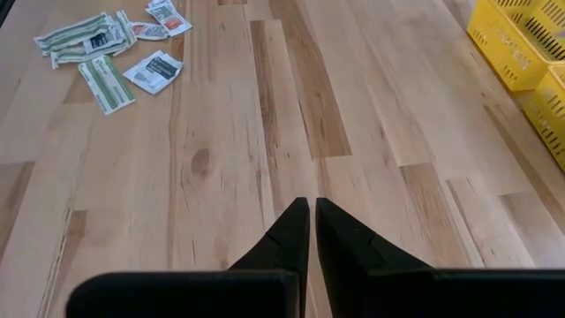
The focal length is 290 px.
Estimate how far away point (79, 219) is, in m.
0.24
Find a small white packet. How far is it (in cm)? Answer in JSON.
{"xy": [155, 71], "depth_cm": 33.4}
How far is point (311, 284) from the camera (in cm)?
23.0
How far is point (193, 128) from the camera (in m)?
0.30
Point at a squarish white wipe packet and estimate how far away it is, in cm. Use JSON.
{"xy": [147, 31], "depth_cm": 36.7}
